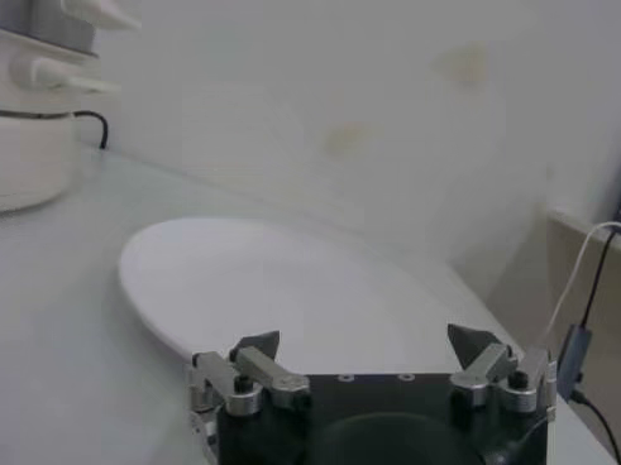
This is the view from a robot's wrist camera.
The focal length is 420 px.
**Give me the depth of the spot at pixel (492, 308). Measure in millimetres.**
~761 mm

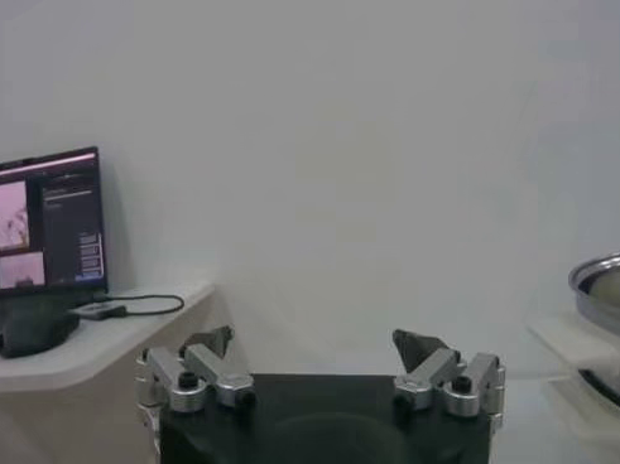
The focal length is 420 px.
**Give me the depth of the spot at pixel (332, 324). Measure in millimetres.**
~685 mm

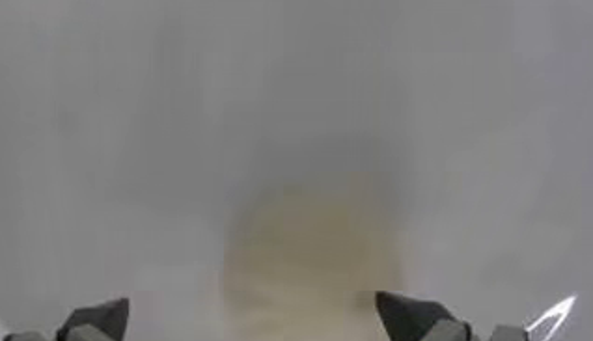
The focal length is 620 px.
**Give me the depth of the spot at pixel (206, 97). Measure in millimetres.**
~250 mm

